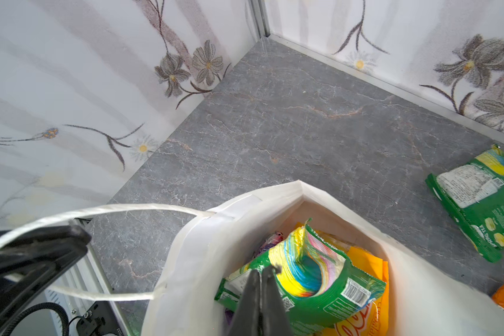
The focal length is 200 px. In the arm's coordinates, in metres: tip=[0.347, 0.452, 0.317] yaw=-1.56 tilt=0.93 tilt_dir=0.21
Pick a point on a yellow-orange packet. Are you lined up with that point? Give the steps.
Yellow-orange packet: at (364, 318)
Where the gripper would land if lowered straight down: (287, 273)
Gap right in the picture: about 0.075 m
Gap up in the picture: about -0.046 m
Picture right, in the arm's axes = (cos(yaw), sin(yaw)) = (cos(-1.56), sin(-1.56)) = (0.011, -1.000)
Picture up, in the arm's axes = (-sin(yaw), cos(yaw)) = (1.000, 0.011)
Move = gap right * picture right + gap up * picture up = 0.075 * (0.011, -1.000) + (-0.046) * (1.000, 0.011) = (-0.045, -0.076) m
Target = tip + move = (0.347, 0.452) + (-0.045, -0.076) = (0.302, 0.376) m
Distance to move = sqrt((-0.045)^2 + (-0.076)^2) = 0.088 m
Lined up (within 0.02 m)? 0.088 >= 0.02, so no
